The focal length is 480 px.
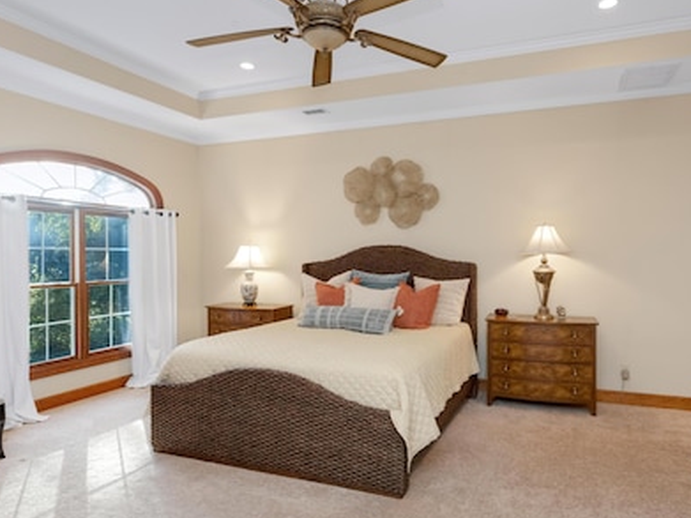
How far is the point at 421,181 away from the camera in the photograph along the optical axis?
4772mm

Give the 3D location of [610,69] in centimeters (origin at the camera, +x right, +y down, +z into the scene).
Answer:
(201, -142, 344)

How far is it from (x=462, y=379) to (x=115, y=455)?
2509 millimetres

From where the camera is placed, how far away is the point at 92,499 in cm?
274

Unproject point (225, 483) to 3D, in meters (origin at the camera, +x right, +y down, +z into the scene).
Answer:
(-0.67, 1.30, 2.85)

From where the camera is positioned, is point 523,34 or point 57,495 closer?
point 57,495

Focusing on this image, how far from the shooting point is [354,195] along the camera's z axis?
5011 millimetres

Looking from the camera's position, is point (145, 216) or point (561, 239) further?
point (145, 216)

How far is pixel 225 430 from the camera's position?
10.1ft

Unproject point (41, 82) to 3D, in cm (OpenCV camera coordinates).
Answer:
(-239, -141, 421)

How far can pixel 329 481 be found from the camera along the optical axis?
9.10ft

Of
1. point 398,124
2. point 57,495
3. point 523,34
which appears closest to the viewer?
point 57,495

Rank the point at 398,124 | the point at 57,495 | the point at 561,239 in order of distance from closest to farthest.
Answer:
the point at 57,495, the point at 561,239, the point at 398,124

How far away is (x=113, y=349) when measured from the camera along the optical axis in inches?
204

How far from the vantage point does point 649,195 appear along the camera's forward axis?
3.87 meters

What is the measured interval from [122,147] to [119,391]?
2.40 m

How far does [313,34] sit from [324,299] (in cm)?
260

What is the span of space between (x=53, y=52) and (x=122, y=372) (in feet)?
9.78

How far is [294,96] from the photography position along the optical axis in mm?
4628

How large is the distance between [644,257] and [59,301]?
17.3 ft

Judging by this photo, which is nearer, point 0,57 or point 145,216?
point 0,57

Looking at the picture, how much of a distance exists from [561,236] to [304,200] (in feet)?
8.90

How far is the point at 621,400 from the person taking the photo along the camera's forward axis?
396cm
